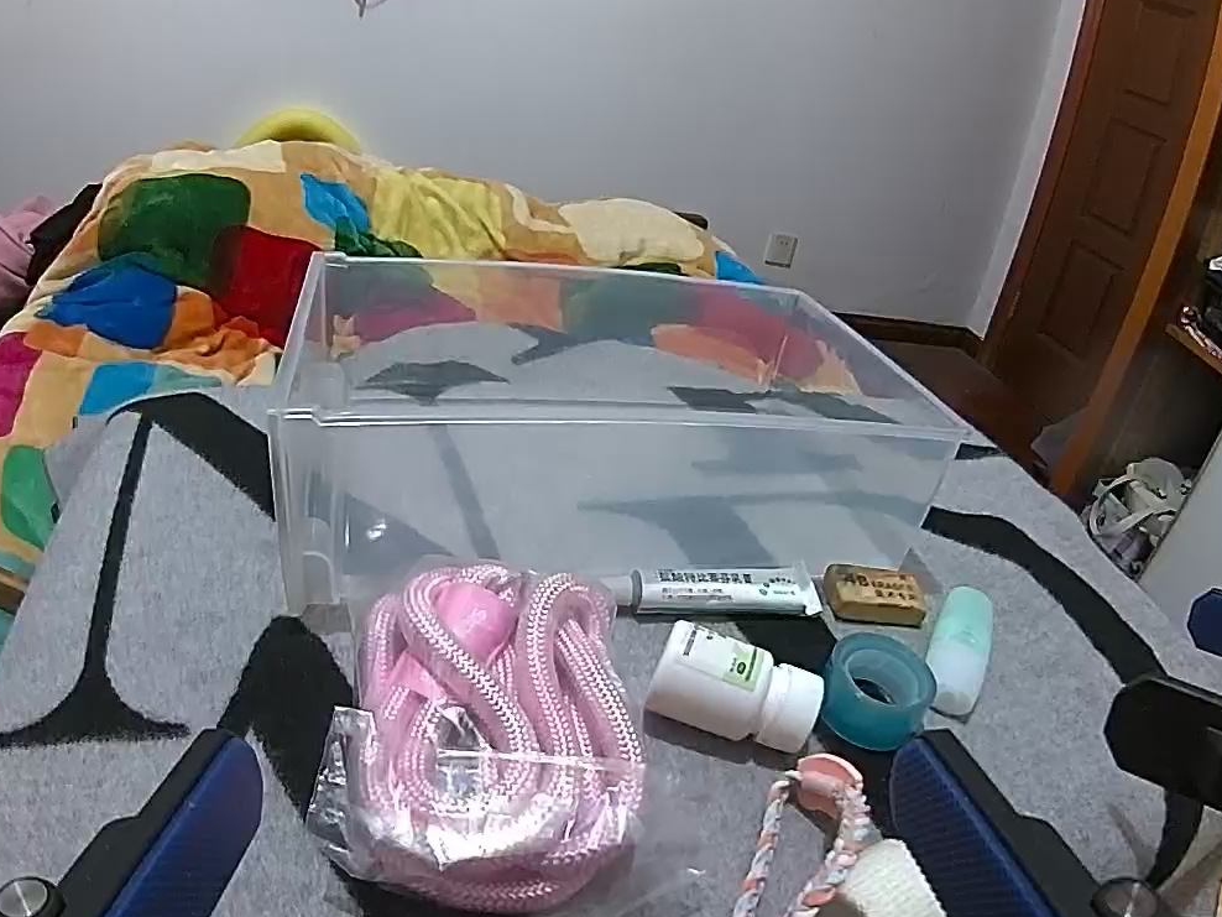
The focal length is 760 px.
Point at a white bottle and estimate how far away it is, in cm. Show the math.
Position in the image: (717, 684)
Edges: (720, 735), (754, 646)
Span in pixels = √((754 − 720)² + (735 − 646)²) = 95 px
Real span ≈ 2.8 cm
Distance = focal length × real span ÷ span in pixels = 760 × 2.8 ÷ 95 = 22.4 cm
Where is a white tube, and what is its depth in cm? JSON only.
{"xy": [779, 589], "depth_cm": 27.8}
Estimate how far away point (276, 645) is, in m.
0.230
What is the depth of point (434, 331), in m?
0.362
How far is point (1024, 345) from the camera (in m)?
2.159
